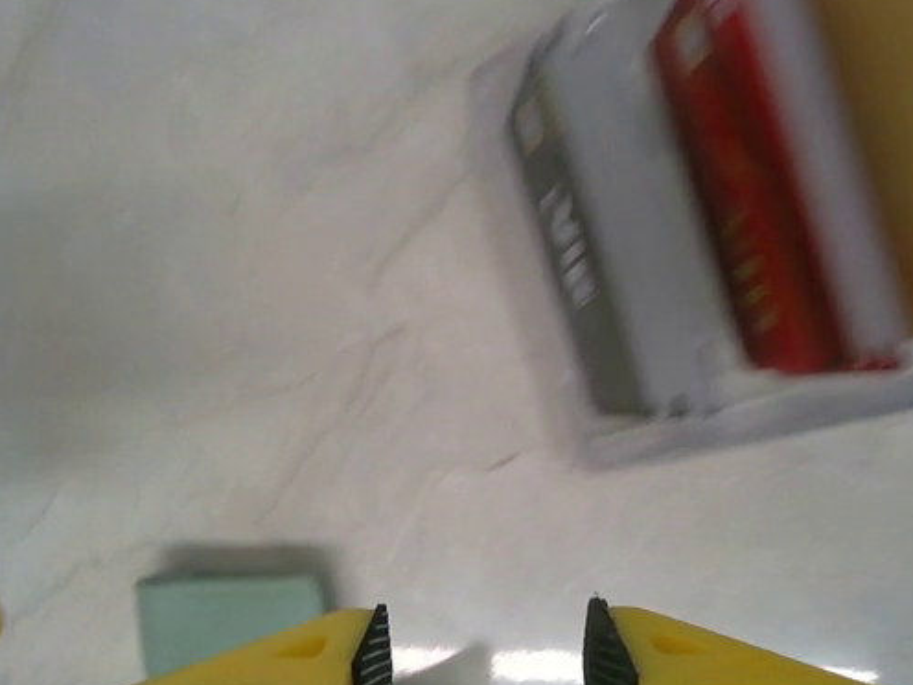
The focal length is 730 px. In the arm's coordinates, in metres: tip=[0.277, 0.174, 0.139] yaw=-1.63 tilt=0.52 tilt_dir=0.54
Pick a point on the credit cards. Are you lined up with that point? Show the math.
Credit cards: at (761, 186)
Spot straight below the gripper: (617, 472)
Error right in the image ≈ 0.037 m
Error up in the image ≈ 0.070 m
Image right, in the arm's axes = (cos(yaw), sin(yaw)) = (cos(-1.63), sin(-1.63)) = (-0.059, -0.998)
Image up, in the arm's axes = (-sin(yaw), cos(yaw)) = (0.998, -0.059)
Move = error right * image right + error up * image up = 0.037 * (-0.059, -0.998) + 0.070 * (0.998, -0.059) = (0.068, -0.041) m
Target = tip + move = (0.277, 0.174) + (0.068, -0.041) = (0.345, 0.133) m
Length of the move = sqrt(0.068^2 + (-0.041)^2) = 0.079 m
Lined up (within 0.02 m)? 0.079 >= 0.02, so no
